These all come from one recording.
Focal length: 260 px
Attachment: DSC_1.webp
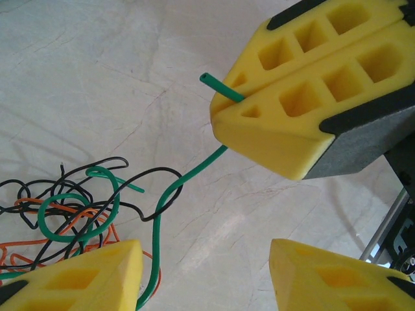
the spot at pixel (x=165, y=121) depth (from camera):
218 millimeters
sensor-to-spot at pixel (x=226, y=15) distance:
261 millimeters
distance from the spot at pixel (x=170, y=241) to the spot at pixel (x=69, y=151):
104 millimeters
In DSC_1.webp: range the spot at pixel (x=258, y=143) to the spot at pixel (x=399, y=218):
362 millimeters
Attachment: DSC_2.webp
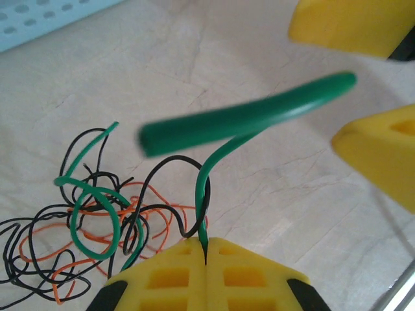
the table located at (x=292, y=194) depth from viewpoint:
252 millimeters
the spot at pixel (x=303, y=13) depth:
92 millimeters
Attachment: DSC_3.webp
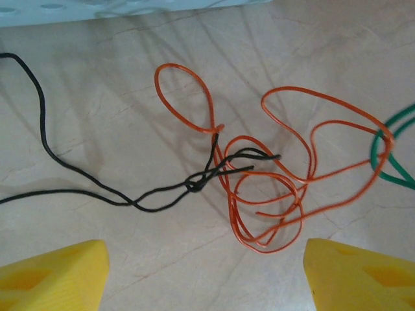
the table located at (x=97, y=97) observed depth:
118 millimeters
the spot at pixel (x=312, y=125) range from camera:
156 millimeters
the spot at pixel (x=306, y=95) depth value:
152 millimeters
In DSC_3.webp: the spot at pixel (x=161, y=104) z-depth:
128 millimeters
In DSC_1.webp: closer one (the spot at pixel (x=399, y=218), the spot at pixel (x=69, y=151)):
The spot at pixel (x=69, y=151)
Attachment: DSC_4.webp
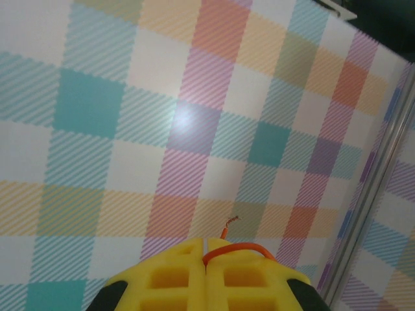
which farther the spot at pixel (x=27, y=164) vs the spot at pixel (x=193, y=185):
The spot at pixel (x=193, y=185)
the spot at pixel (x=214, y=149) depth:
490 millimeters
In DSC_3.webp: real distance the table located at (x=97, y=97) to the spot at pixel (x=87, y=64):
15 millimeters
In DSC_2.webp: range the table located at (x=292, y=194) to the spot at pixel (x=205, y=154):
97 millimeters
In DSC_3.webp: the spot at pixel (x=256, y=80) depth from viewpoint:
140 millimeters
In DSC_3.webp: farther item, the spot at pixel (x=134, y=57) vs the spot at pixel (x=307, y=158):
The spot at pixel (x=307, y=158)
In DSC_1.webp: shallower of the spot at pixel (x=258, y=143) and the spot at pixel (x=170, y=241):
The spot at pixel (x=258, y=143)
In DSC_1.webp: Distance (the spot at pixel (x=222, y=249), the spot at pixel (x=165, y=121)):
123 millimeters
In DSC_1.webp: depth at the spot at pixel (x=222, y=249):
225 millimeters
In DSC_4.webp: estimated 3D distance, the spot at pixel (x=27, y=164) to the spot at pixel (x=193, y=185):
271 millimeters
